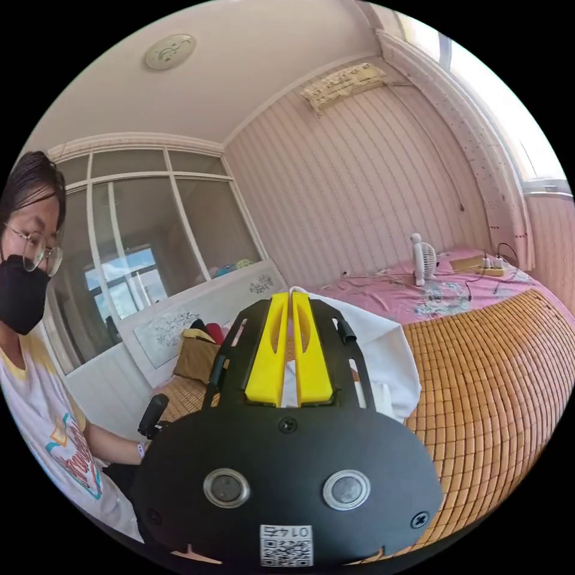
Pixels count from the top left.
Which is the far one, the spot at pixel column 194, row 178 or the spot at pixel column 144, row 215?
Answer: spot at pixel column 194, row 178
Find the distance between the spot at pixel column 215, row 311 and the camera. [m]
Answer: 1.36
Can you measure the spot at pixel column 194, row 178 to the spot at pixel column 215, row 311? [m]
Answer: 1.52
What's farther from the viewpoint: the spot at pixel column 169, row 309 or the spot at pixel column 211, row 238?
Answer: spot at pixel column 211, row 238
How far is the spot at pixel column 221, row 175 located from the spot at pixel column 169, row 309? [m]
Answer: 1.80
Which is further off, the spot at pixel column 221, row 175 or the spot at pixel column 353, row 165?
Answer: spot at pixel column 221, row 175
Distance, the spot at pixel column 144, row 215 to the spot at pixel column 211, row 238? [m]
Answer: 0.72
